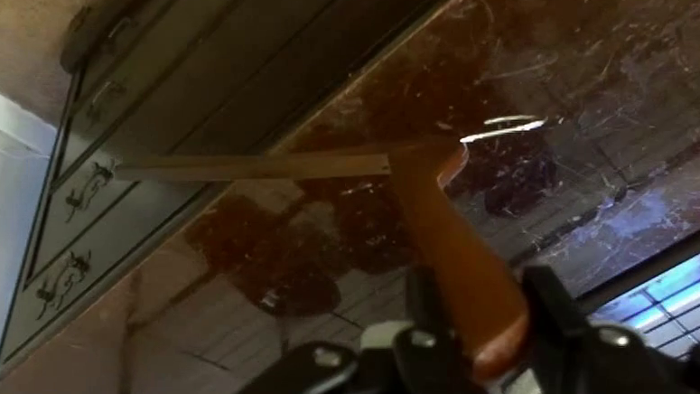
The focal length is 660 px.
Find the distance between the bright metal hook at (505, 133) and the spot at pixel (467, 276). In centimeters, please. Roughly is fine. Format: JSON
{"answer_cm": 38}

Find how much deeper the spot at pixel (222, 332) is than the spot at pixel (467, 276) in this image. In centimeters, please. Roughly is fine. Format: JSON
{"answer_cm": 50}

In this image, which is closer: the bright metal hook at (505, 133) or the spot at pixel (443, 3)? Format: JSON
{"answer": "spot at pixel (443, 3)"}

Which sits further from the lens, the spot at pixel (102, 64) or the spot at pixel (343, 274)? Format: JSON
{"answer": "spot at pixel (102, 64)"}

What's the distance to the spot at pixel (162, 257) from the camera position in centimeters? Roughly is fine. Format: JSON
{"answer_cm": 56}

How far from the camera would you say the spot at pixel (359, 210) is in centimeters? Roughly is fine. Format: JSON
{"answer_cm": 55}

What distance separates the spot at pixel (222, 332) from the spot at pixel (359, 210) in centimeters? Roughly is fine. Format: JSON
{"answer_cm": 21}

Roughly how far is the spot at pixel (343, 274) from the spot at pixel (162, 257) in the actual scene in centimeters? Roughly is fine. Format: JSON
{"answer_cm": 16}

